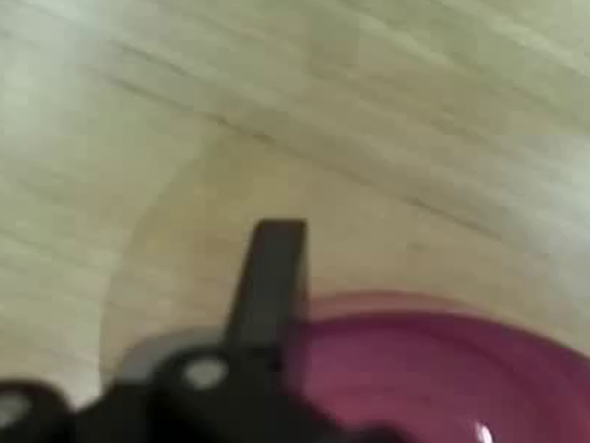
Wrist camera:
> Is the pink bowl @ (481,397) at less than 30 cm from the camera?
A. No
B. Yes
B
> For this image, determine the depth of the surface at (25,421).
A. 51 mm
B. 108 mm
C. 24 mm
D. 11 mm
B
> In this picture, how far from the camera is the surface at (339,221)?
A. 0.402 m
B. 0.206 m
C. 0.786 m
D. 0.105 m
B
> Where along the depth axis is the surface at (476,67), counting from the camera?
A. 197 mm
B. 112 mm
A
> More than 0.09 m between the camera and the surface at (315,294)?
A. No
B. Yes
B
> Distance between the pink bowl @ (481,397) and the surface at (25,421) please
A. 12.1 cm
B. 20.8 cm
A
